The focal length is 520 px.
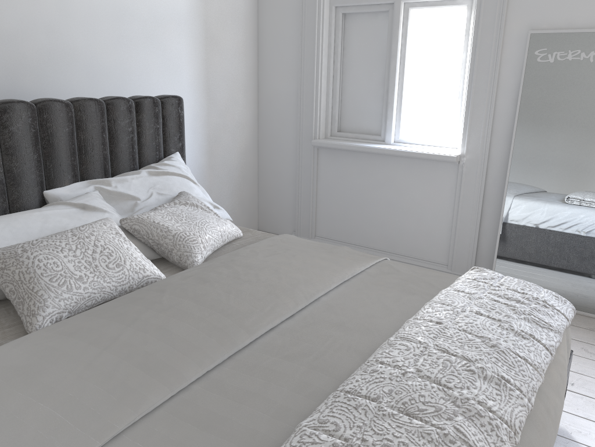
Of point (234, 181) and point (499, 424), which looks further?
point (234, 181)

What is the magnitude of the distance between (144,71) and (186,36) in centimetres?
42

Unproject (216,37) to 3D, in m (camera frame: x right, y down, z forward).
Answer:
(-0.57, -1.29, 3.62)

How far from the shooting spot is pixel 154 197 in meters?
2.46

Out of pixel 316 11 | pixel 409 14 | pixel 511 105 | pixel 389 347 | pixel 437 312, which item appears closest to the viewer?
pixel 389 347

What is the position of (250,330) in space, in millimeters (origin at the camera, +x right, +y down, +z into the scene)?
(-138, 317, 1498)

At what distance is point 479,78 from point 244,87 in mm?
1732

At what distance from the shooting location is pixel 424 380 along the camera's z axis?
1213mm

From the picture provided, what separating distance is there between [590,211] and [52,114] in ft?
9.13

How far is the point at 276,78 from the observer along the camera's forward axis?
396 cm

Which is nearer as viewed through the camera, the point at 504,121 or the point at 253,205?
the point at 504,121

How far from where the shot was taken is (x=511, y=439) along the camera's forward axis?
3.63ft

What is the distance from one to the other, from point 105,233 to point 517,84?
2.43 metres

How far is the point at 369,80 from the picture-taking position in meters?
3.69

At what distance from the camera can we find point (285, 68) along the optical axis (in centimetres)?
389

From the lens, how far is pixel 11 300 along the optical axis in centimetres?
161

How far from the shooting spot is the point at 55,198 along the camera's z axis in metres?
2.26

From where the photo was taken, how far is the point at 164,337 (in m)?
1.40

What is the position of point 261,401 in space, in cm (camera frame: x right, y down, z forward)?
(-9, 42, 121)

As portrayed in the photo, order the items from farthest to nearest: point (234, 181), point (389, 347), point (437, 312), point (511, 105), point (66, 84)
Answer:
point (234, 181) → point (511, 105) → point (66, 84) → point (437, 312) → point (389, 347)

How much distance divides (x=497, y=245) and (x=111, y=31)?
2.61 meters

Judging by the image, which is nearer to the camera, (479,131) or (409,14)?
(479,131)

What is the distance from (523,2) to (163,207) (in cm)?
229
